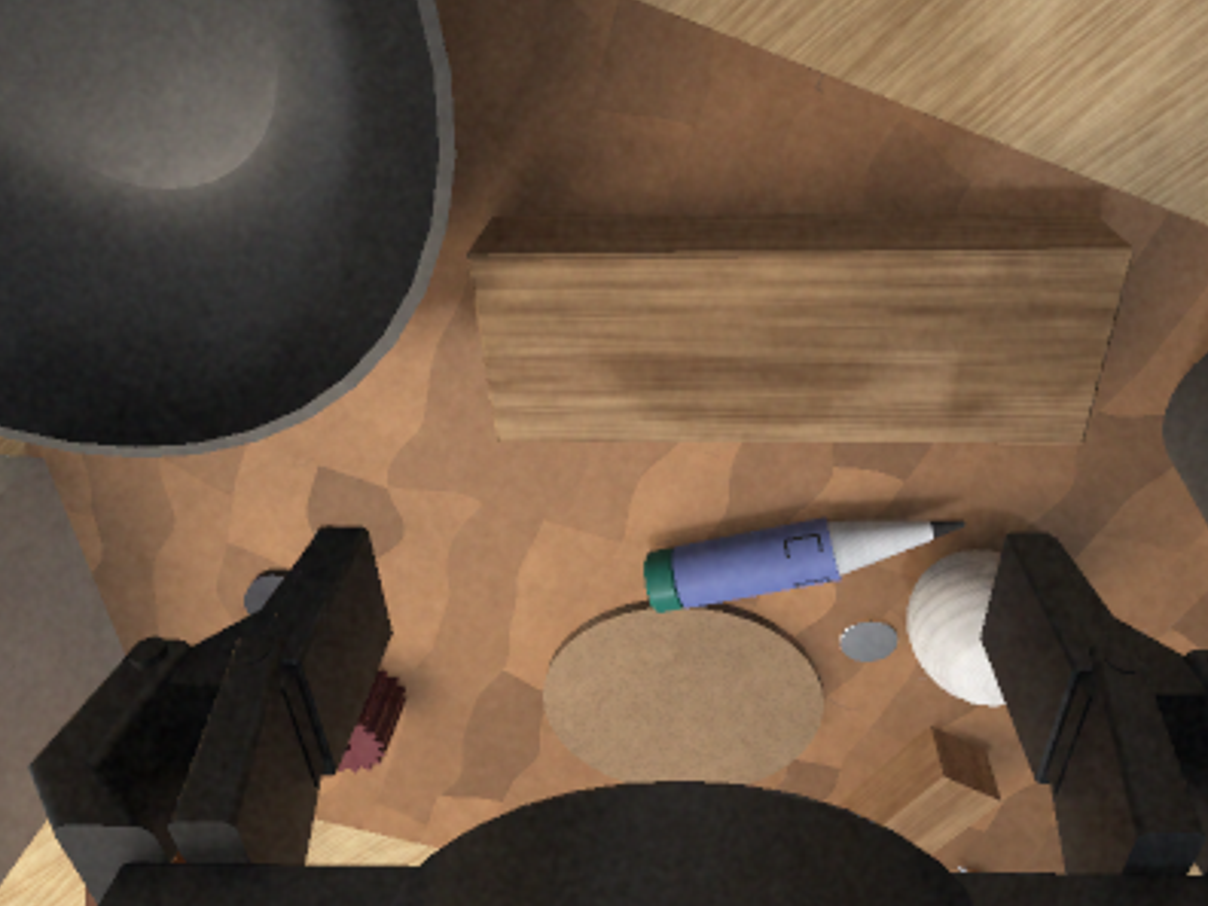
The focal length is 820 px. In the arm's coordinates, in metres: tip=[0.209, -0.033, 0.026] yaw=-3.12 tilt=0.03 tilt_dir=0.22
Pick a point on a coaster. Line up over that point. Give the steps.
Coaster: pixel (684, 693)
Where the gripper would land: (693, 404)
Error right in the picture ≈ -0.002 m
Error up in the picture ≈ -0.135 m
Picture right, in the arm's axes = (cos(yaw), sin(yaw)) = (cos(-3.12), sin(-3.12)) = (-1.000, -0.022)
Picture up, in the arm's axes = (-sin(yaw), cos(yaw)) = (0.022, -1.000)
Move = error right × picture right + error up × picture up = -0.002 × (-1.000, -0.022) + (-0.135) × (0.022, -1.000) = (-0.001, 0.135) m
New position = tip + move = (0.209, -0.033) + (-0.001, 0.135) = (0.208, 0.102) m
Length of the move = √((-0.001)² + 0.135²) = 0.135 m
Lined up before the move (within 0.02 m)? 0.135 ≥ 0.02, so no
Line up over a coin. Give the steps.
Coin: pixel (867, 639)
Where the gripper would land: (693, 404)
Error right in the picture ≈ 0.059 m
Error up in the picture ≈ -0.107 m
Picture right, in the arm's axes = (cos(yaw), sin(yaw)) = (cos(-3.12), sin(-3.12)) = (-1.000, -0.022)
Picture up, in the arm's axes = (-sin(yaw), cos(yaw)) = (0.022, -1.000)
Move = error right × picture right + error up × picture up = 0.059 × (-1.000, -0.022) + (-0.107) × (0.022, -1.000) = (-0.061, 0.106) m
New position = tip + move = (0.209, -0.033) + (-0.061, 0.106) = (0.148, 0.073) m
Length of the move = √((-0.061)² + 0.106²) = 0.122 m
Lined up before the move (within 0.02 m)? 0.122 ≥ 0.02, so no
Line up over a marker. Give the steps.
Marker: pixel (776, 559)
Where the gripper would land: (693, 404)
Error right in the picture ≈ 0.025 m
Error up in the picture ≈ -0.060 m
Picture right, in the arm's axes = (cos(yaw), sin(yaw)) = (cos(-3.12), sin(-3.12)) = (-1.000, -0.022)
Picture up, in the arm's axes = (-sin(yaw), cos(yaw)) = (0.022, -1.000)
Move = error right × picture right + error up × picture up = 0.025 × (-1.000, -0.022) + (-0.060) × (0.022, -1.000) = (-0.026, 0.059) m
New position = tip + move = (0.209, -0.033) + (-0.026, 0.059) = (0.183, 0.026) m
Length of the move = √((-0.026)² + 0.059²) = 0.064 m
Lined up before the move (within 0.02 m)? 0.064 ≥ 0.02, so no
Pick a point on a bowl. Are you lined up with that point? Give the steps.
Bowl: pixel (56, 28)
Where the gripper would land: (693, 404)
Error right in the picture ≈ -0.143 m
Error up in the picture ≈ 0.081 m
Picture right, in the arm's axes = (cos(yaw), sin(yaw)) = (cos(-3.12), sin(-3.12)) = (-1.000, -0.022)
Picture up, in the arm's axes = (-sin(yaw), cos(yaw)) = (0.022, -1.000)
Move = error right × picture right + error up × picture up = -0.143 × (-1.000, -0.022) + 0.081 × (0.022, -1.000) = (0.145, -0.078) m
New position = tip + move = (0.209, -0.033) + (0.145, -0.078) = (0.354, -0.111) m
Length of the move = √(0.145² + (-0.078)²) = 0.165 m
Lined up (within 0.02 m)? 0.165 ≥ 0.02, so no
